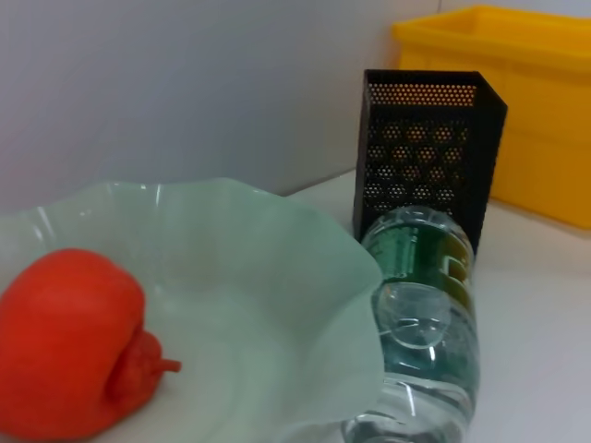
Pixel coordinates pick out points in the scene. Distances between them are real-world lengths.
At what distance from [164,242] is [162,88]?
0.303 feet

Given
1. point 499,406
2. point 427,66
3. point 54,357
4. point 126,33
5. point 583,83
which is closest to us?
point 54,357

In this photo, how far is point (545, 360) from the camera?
288mm

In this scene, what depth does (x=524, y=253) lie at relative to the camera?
1.233ft

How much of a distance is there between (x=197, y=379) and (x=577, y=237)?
0.923ft

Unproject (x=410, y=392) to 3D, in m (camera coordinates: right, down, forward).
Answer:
(0.047, 0.065, 0.217)

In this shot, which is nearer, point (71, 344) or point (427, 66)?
point (71, 344)

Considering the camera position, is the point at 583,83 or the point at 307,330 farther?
the point at 583,83

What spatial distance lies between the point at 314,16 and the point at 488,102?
141 mm

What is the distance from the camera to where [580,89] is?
1.182 feet

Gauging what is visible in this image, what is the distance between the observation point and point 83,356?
226mm

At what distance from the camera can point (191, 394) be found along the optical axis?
0.265 m

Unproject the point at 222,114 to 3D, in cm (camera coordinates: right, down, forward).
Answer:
(-4.4, -7.2, 37.3)

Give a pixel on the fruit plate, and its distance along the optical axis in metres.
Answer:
(305, 268), 0.291 metres

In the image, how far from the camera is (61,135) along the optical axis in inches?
12.13

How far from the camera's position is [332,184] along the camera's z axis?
465 millimetres

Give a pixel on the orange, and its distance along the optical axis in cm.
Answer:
(69, 346), 22.4 cm

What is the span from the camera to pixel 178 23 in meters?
0.328

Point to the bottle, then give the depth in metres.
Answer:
(427, 323), 0.235 metres

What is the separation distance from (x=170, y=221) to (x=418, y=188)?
0.473 feet
